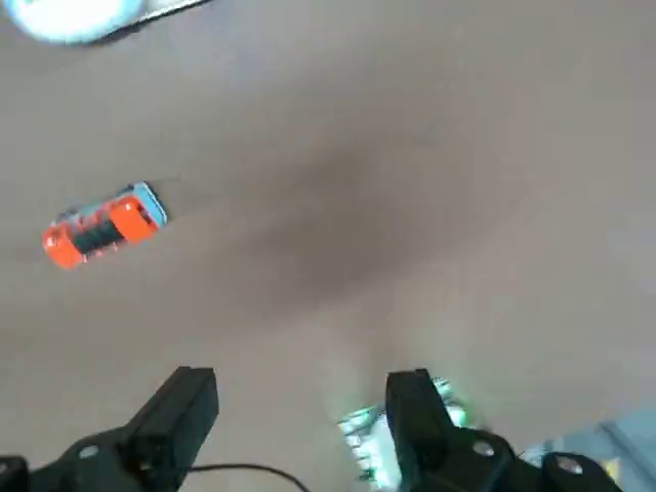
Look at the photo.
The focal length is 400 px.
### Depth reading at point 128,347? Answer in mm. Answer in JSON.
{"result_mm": 541}

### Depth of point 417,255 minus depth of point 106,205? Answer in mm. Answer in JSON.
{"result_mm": 127}

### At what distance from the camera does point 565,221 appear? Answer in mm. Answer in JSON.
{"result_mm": 552}

